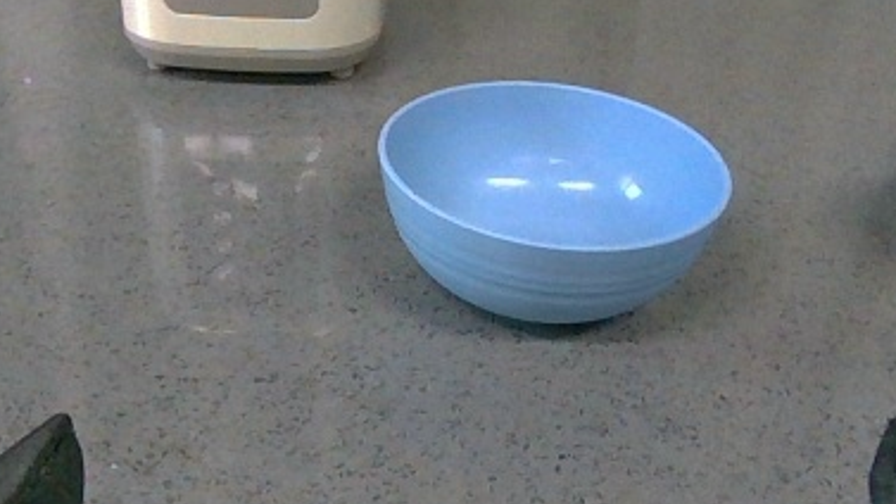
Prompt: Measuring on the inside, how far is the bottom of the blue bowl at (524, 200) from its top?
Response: roughly 54 mm

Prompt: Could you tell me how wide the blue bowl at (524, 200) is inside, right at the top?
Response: roughly 132 mm

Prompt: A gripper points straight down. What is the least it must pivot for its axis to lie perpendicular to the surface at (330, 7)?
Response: roughly 86°

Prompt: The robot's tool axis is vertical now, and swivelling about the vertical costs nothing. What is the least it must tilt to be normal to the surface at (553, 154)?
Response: roughly 64°

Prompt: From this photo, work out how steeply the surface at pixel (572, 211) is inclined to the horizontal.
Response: roughly 26°

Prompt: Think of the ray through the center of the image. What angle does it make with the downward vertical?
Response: roughly 57°

